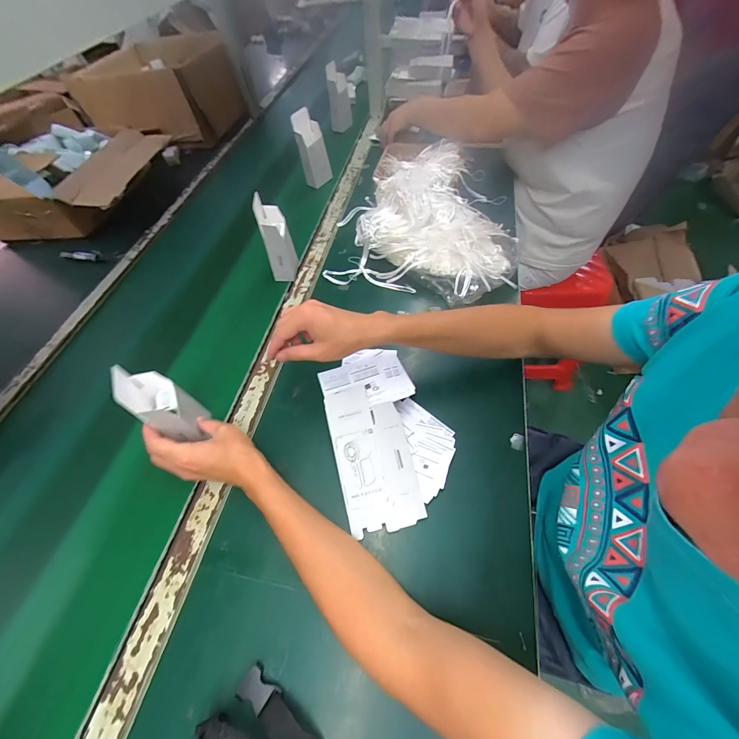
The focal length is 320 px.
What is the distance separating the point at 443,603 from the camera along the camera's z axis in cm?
37.3

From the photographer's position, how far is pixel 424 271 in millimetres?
611

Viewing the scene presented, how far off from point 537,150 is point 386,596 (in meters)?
0.869

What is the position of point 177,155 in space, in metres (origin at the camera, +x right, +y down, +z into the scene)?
(-0.557, -0.623, 0.942)

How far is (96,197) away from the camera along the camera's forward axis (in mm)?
732

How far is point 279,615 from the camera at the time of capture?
1.226 ft

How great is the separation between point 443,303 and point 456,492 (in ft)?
1.148

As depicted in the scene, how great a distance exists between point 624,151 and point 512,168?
0.212 meters

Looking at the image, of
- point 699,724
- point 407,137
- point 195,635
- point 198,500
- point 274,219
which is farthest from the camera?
point 407,137

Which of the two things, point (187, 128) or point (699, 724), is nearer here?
point (699, 724)

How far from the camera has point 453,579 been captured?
38.4 centimetres

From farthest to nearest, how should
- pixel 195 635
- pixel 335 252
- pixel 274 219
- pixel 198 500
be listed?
pixel 335 252 > pixel 274 219 > pixel 198 500 > pixel 195 635

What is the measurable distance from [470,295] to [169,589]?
23.47 inches

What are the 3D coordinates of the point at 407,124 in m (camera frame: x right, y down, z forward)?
(0.098, -0.639, 0.844)

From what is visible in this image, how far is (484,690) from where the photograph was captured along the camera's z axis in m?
0.243

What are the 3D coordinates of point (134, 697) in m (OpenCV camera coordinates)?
(-0.247, 0.345, 0.340)

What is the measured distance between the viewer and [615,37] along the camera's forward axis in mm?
602

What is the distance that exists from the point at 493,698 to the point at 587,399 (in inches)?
47.20

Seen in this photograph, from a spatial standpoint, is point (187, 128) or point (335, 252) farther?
point (187, 128)

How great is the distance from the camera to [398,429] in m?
0.448

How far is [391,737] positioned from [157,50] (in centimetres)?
174.6

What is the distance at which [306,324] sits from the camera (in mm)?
402

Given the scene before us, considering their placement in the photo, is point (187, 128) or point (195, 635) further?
point (187, 128)
